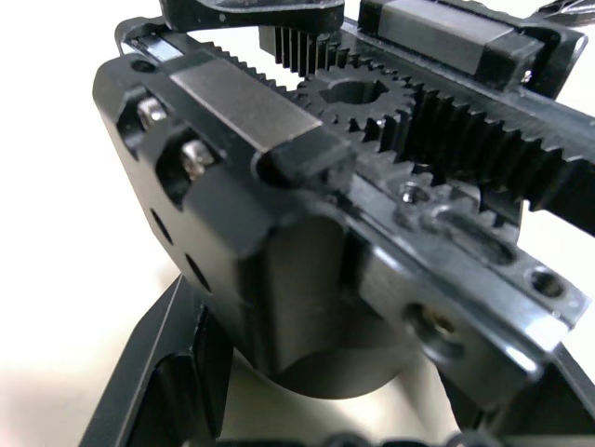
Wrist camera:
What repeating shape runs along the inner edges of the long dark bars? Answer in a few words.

A row of evenly spaced teeth

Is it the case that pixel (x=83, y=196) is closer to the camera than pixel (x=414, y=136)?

No.

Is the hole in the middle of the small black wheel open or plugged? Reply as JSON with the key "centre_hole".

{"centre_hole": "open"}

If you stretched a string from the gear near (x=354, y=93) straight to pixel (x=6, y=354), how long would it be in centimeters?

roughly 9.6 centimetres

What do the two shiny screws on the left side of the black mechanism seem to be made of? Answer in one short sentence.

They seem to be made of metal.

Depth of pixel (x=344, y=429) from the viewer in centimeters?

Close to 8.0 centimetres.

